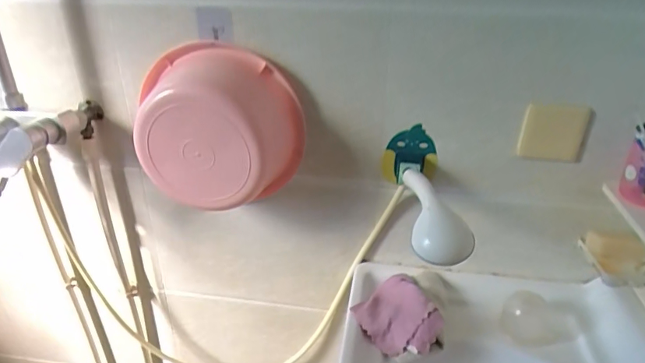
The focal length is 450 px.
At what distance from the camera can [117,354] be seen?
1.17 m

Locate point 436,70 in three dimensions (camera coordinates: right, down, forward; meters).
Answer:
(0.182, -0.177, 0.711)

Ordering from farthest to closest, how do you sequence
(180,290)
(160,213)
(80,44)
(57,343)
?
1. (57,343)
2. (180,290)
3. (160,213)
4. (80,44)

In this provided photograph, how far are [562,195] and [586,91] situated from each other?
18.8 centimetres

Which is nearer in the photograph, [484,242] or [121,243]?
[484,242]

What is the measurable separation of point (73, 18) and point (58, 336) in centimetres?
88.8

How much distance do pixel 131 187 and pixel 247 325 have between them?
421 mm

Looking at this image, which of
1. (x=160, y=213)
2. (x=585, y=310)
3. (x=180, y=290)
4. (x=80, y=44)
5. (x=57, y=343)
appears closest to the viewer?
(x=80, y=44)

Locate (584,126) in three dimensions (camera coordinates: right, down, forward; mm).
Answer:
(412, -86, 702)

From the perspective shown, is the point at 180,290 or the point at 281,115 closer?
the point at 281,115

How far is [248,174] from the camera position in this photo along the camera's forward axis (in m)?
0.70

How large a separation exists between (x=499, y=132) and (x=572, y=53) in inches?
6.07

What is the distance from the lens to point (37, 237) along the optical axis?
1012 millimetres

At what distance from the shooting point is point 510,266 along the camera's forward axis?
2.832 feet

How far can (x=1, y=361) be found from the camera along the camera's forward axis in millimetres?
1296

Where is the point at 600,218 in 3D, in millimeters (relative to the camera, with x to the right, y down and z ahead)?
(479, 64, 771)

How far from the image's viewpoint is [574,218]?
2.587 feet

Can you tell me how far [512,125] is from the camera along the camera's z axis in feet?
2.38

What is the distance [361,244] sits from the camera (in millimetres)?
893

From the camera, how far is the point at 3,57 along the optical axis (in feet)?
2.28

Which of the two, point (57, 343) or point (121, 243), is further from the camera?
point (57, 343)

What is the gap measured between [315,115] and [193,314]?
588 millimetres

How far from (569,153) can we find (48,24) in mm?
837
